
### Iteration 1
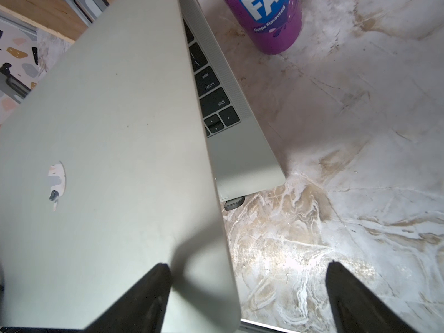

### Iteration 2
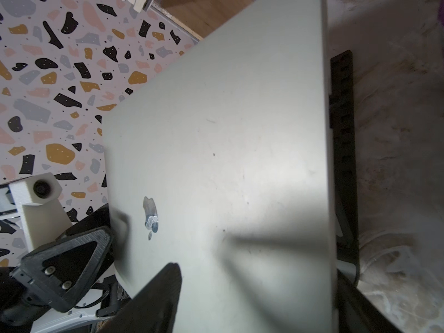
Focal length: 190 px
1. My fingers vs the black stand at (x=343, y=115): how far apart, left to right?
right: 11.6 centimeters
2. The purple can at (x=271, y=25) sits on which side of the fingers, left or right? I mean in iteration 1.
right
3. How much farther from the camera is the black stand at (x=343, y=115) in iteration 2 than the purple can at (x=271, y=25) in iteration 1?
4.1 centimeters
